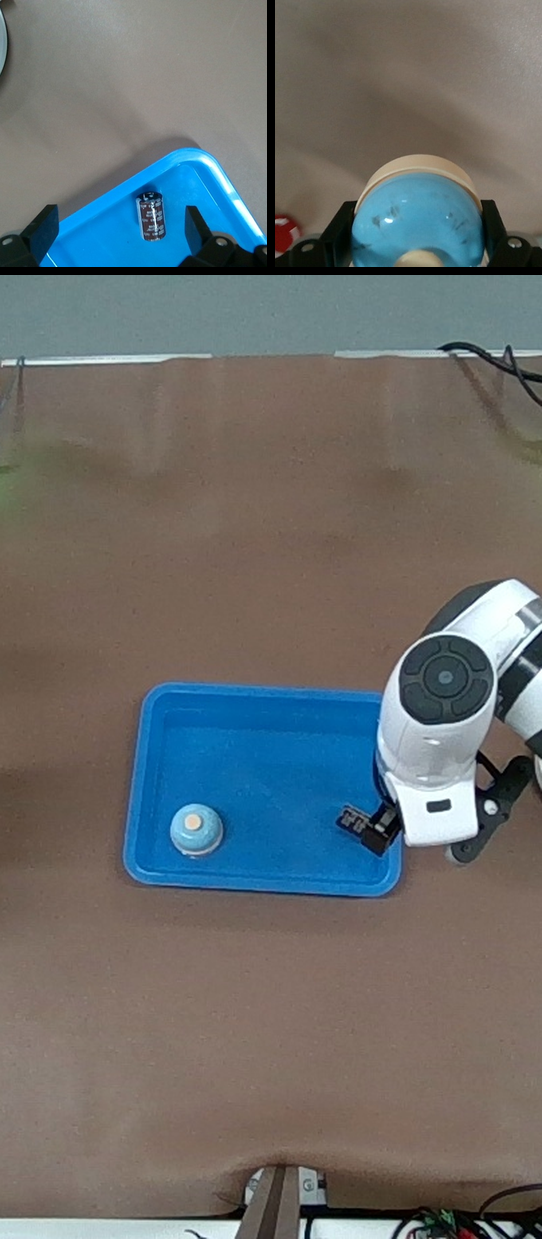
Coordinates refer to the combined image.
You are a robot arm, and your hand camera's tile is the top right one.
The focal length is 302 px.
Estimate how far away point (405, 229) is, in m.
0.113
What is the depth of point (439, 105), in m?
0.191
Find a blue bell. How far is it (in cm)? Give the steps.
Location: (418, 226)
Edges: (353, 221), (481, 221)
Span in pixels = 481 - 353 = 128 px
Physical span ≈ 5.2 cm
Depth = focal length * physical span / span in pixels = 302 * 5.2 / 128 = 12.3 cm
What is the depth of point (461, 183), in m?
0.132
